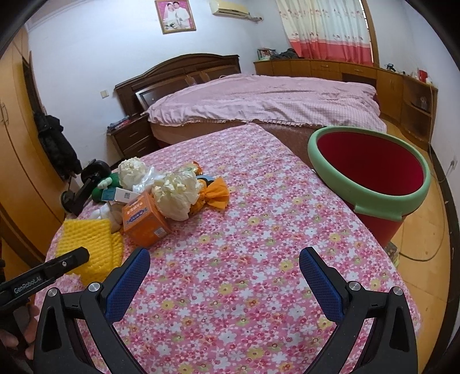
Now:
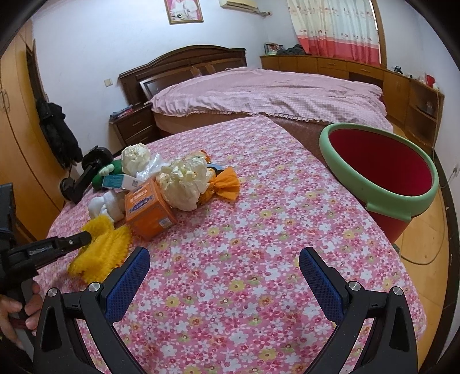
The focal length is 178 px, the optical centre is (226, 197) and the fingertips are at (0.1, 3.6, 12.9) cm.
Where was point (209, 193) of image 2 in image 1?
[200, 203]
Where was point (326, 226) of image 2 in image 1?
[312, 230]
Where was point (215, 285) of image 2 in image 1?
[206, 289]
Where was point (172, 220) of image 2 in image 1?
[166, 230]
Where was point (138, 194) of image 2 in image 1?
[134, 206]
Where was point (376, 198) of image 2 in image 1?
[364, 199]
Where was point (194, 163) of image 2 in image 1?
[184, 176]
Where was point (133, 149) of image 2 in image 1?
[129, 163]
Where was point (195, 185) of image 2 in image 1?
[185, 196]
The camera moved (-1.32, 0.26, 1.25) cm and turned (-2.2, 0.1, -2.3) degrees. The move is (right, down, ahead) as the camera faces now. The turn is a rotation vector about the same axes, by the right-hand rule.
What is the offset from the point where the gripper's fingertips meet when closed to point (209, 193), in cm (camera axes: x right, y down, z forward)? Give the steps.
Same point in image 1: (200, 203)
Lens distortion: small
Without the rotation = (200, 203) rotated by (2.2, -0.1, 2.3) degrees = (200, 195)
Parallax in x = 200 - 209 = -9 px, too small to triangulate
Depth: about 22.0 cm
Right of the camera = (x - centre x) * depth / focal length = (209 - 226) * 22.0 / 178 = -2.1 cm
Down from the camera = (y - centre y) * depth / focal length = (193 - 197) * 22.0 / 178 = -0.5 cm
Offset = (right, down, depth) - fingertips = (-2.1, -0.5, 22.0) - (0.1, 3.6, 12.9) = (-2.2, -4.1, 9.1) cm
Between the fingers? no
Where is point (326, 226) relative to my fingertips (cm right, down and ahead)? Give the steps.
Same point in image 1: (312, 230)
Lens distortion: too large to triangulate
Depth: about 16.2 cm
Right of the camera: about 10.4 cm
Down from the camera: about 3.1 cm
Offset = (right, down, depth) - fingertips = (10.4, 3.1, 16.2) - (0.1, 3.6, 12.9) = (10.3, -0.5, 3.3) cm
Between the fingers? no
